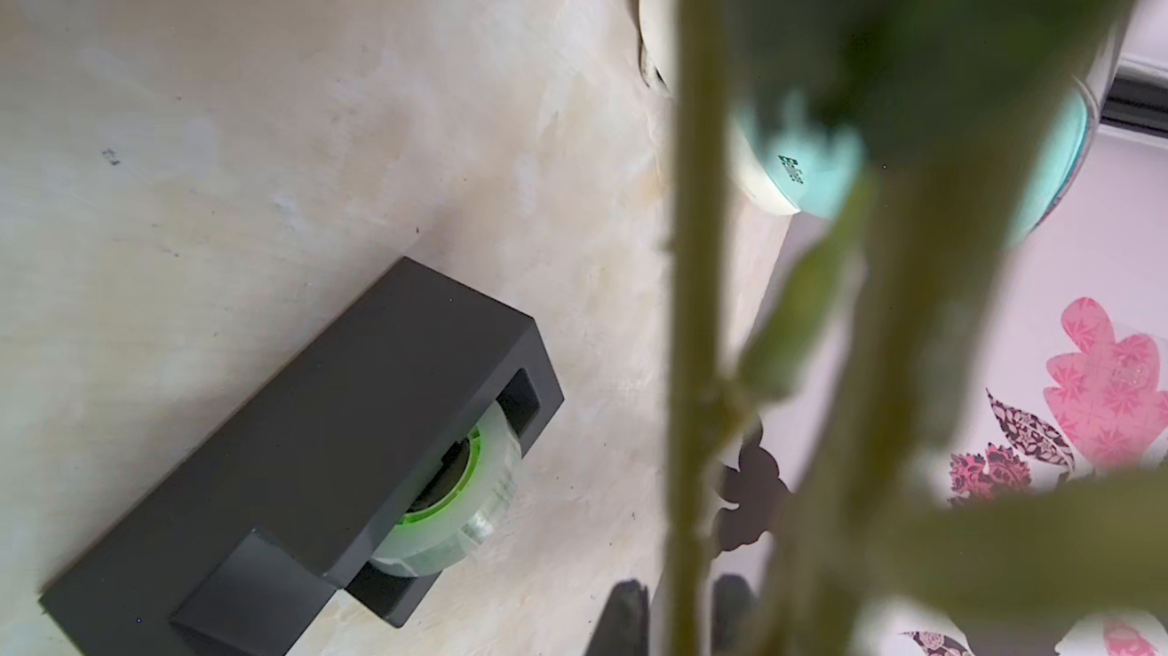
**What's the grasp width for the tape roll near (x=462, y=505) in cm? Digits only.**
2.1

